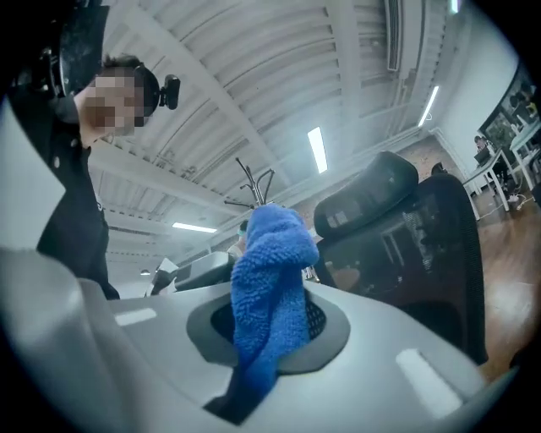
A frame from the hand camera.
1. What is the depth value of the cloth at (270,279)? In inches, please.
2.5
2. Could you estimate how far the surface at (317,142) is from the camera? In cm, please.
162.1
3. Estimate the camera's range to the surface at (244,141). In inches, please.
74.4
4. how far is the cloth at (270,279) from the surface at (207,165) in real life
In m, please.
2.455
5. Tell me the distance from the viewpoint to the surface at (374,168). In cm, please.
30.8
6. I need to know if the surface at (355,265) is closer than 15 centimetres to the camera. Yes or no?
no
